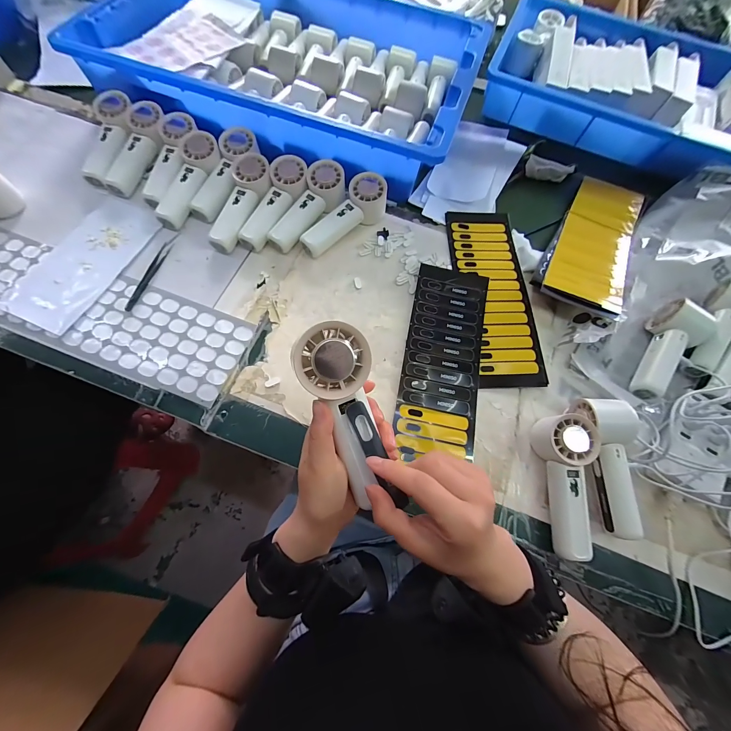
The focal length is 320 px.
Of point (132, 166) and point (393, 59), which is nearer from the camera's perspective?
point (132, 166)

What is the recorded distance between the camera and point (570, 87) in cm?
64.8

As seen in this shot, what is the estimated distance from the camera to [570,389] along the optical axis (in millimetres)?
445

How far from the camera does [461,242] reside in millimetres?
529

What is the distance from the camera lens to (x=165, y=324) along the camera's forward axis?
444mm

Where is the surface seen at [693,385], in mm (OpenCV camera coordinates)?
(486, 29, 467)

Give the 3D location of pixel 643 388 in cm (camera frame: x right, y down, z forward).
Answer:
(37.2, 3.1, 42.2)

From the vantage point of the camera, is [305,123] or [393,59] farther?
[393,59]

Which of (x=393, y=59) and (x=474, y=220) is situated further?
(x=393, y=59)

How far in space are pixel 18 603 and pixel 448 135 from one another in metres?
1.07

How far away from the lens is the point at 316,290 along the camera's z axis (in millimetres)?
472

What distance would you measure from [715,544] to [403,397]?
0.44 m

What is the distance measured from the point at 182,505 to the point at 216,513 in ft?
0.37

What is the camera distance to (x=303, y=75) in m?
0.66

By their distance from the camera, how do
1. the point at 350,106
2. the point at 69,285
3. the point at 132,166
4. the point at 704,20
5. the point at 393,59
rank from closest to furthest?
the point at 69,285 → the point at 132,166 → the point at 350,106 → the point at 393,59 → the point at 704,20

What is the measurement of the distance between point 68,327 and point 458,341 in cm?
54.3

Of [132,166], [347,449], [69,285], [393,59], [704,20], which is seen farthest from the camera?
[704,20]

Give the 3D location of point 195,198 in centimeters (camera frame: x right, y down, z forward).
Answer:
(-27.0, -26.6, 50.1)

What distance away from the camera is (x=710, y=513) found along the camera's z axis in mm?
414

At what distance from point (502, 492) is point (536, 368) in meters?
0.18

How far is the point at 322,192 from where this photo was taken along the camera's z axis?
496 millimetres

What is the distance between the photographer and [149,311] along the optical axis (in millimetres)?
448

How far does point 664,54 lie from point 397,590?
1308 mm
